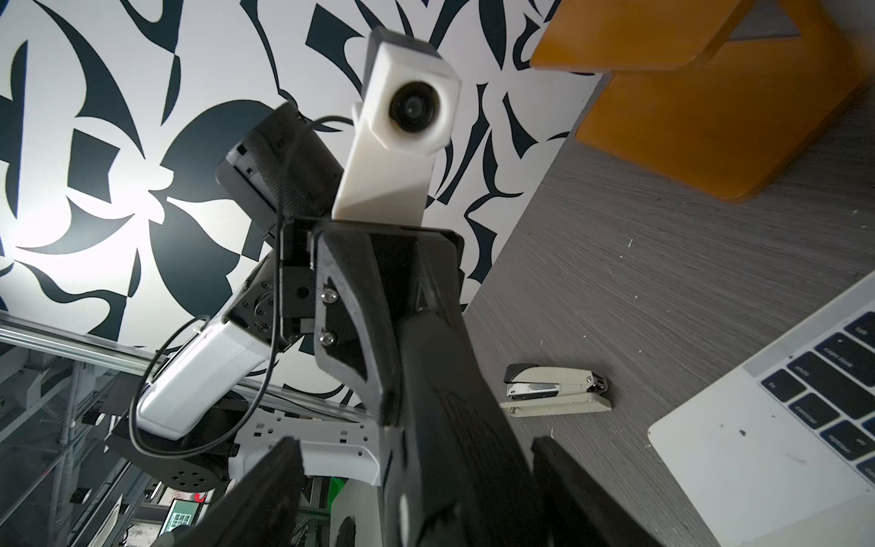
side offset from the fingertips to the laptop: Right by 25 centimetres
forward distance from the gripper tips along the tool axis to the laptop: 8 centimetres
